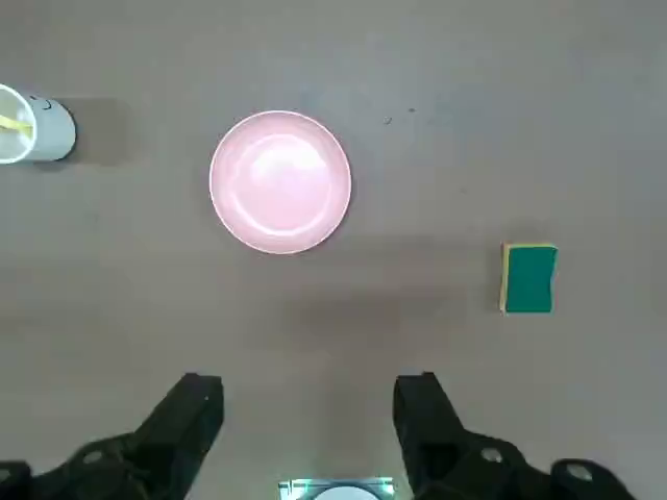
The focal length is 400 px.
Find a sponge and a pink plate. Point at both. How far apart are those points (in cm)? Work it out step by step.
Sponge: pixel (528, 263), depth ~ 57.7 cm
Pink plate: pixel (281, 179), depth ~ 58.5 cm
Difference in the image plane ~ 37.6 cm
Depth difference = 58.5 - 57.7 = 0.8 cm
Total distance = sqrt(difference in the image plane**2 + depth difference**2) = sqrt(37.6**2 + 0.8**2) = 37.6 cm
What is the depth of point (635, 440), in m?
0.66
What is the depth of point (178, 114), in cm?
57.3
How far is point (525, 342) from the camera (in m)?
0.63
